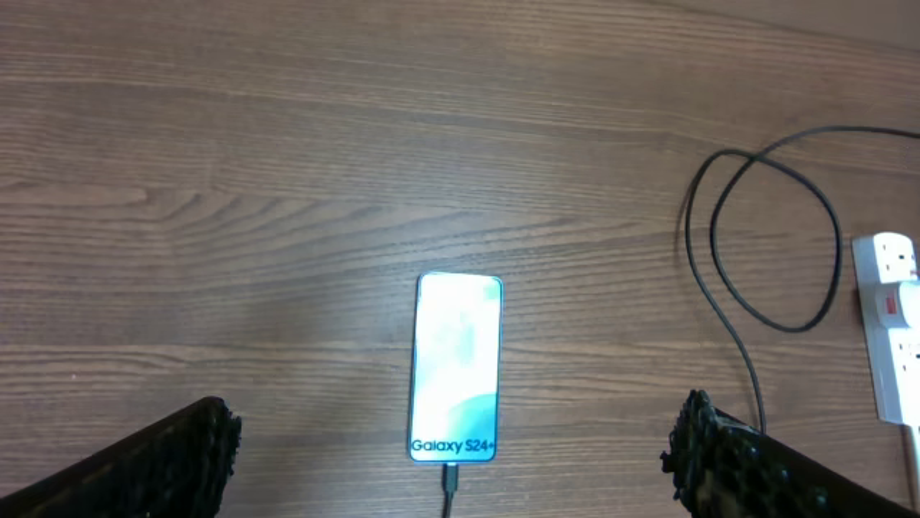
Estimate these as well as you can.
The fingertips would draw even with the phone @ (457,310) after a forward move of twenty-eight centimetres.
